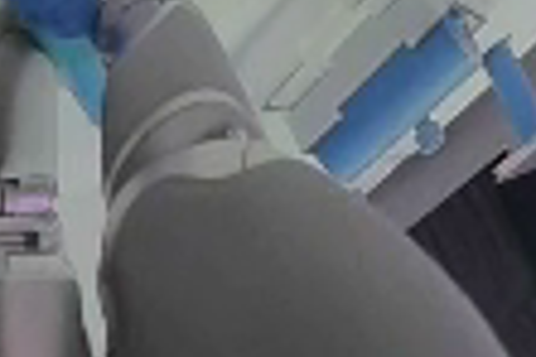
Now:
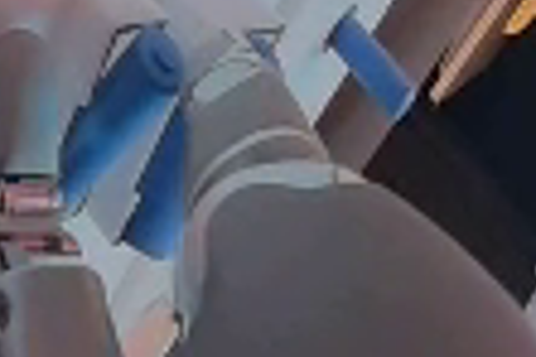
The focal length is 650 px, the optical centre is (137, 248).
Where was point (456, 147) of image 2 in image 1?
[503, 231]
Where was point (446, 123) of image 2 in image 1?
[499, 206]
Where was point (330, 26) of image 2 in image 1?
[488, 45]
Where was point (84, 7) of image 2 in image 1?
out of view
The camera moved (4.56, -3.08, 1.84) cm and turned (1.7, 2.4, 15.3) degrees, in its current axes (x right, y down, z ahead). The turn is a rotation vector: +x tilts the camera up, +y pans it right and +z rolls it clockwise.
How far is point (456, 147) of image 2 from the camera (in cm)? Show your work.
Match in image 1: (503, 231)
Lens distortion: too large to triangulate
Estimated depth ≈ 243.8 cm
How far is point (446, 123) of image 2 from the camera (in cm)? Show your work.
Match in image 1: (499, 206)
Lens distortion: too large to triangulate
Estimated depth ≈ 245.4 cm
